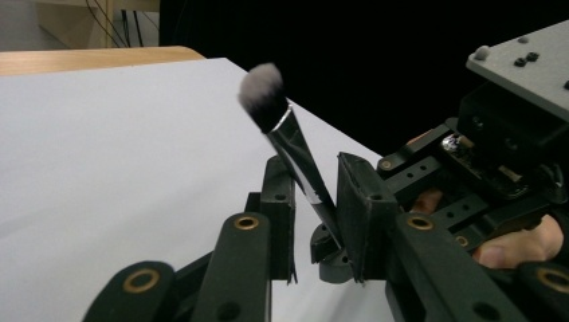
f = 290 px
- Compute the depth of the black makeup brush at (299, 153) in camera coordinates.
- 3.1 in.
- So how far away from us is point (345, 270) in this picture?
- 5.5 in.
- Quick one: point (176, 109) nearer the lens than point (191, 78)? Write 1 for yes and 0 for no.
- 1
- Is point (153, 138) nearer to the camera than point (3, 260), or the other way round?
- Point (3, 260).
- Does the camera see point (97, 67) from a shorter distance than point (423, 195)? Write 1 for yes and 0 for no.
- 0
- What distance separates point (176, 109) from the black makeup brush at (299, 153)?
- 13.2 in.
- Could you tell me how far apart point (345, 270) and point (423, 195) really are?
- 3.1 in.
